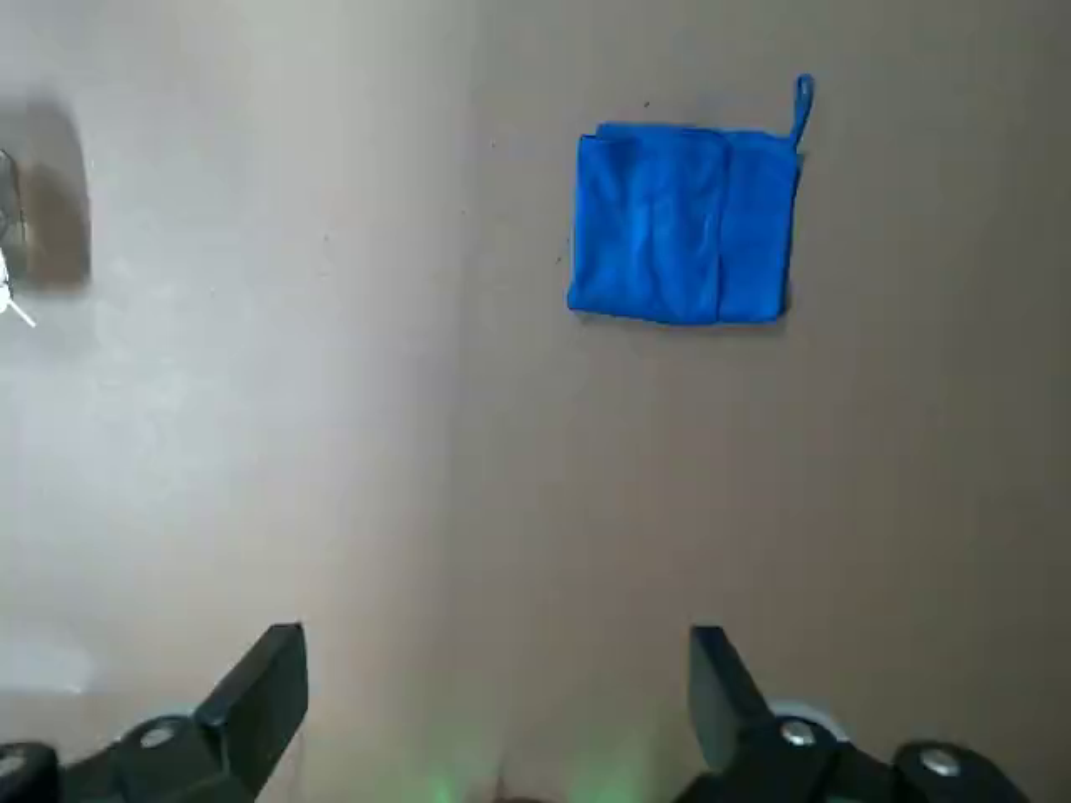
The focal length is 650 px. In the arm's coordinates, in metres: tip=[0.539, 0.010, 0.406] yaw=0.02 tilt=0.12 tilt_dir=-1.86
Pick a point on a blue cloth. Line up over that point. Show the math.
Blue cloth: at (681, 238)
Spot straight below the gripper: (546, 361)
Offset right in the image ≈ 0.108 m
Offset up in the image ≈ 0.099 m
Image right, in the arm's axes = (cos(yaw), sin(yaw)) = (cos(0.02), sin(0.02)) = (1.000, 0.020)
Image up, in the arm's axes = (-sin(yaw), cos(yaw)) = (-0.020, 1.000)
Move = offset right × image right + offset up × image up = 0.108 × (1.000, 0.020) + 0.099 × (-0.020, 1.000) = (0.106, 0.101) m
New position = tip + move = (0.539, 0.010) + (0.106, 0.101) = (0.645, 0.111) m
Distance to move = √(0.106² + 0.101²) = 0.146 m
Lined up to begin with (within 0.02 m)? 0.146 ≥ 0.02, so no
